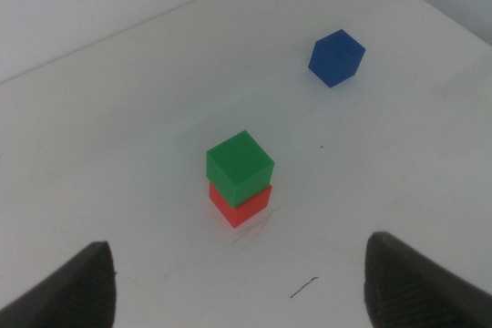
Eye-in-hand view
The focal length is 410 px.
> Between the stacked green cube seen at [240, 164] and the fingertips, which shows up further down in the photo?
The fingertips are further down in the photo.
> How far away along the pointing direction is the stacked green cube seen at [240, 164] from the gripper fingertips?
11.0 inches more.
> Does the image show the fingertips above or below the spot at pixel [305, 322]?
In the image, the fingertips are above the spot at pixel [305, 322].
